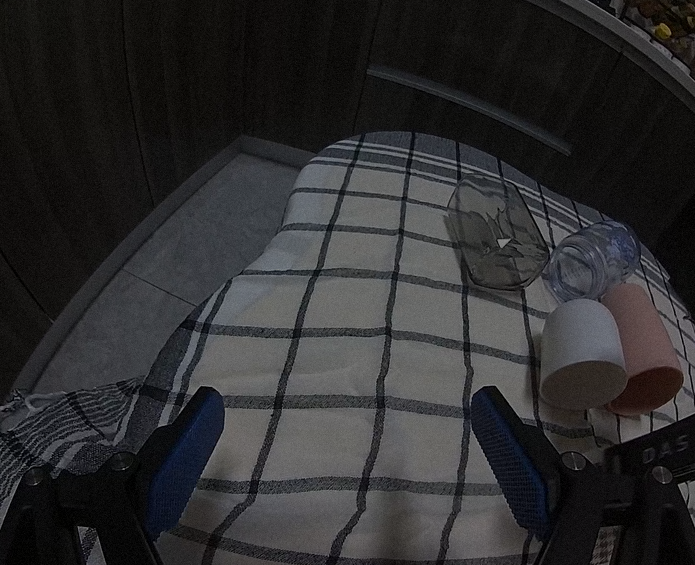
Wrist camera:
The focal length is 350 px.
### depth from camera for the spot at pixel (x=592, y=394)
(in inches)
about 7.7 in

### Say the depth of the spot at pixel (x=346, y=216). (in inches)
about 12.0 in

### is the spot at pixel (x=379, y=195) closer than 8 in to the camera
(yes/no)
no

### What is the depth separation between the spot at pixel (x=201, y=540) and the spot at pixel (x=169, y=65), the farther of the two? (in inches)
about 18.9 in

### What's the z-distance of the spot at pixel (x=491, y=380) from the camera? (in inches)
about 8.8 in

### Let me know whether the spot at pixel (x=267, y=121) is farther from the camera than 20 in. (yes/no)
yes

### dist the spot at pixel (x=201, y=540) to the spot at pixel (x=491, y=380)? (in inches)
about 8.3 in

